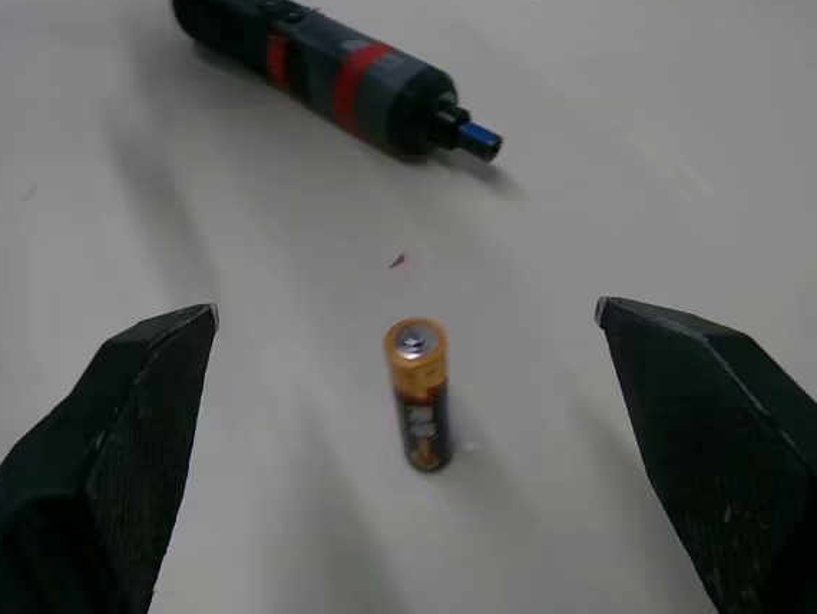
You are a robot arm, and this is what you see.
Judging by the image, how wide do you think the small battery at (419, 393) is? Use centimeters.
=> 1.2 centimeters
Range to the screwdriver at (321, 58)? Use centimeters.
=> 22.0 centimeters
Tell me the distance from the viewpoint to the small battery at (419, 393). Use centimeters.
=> 12.4 centimeters
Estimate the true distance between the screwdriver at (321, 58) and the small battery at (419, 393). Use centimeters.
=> 14.8 centimeters
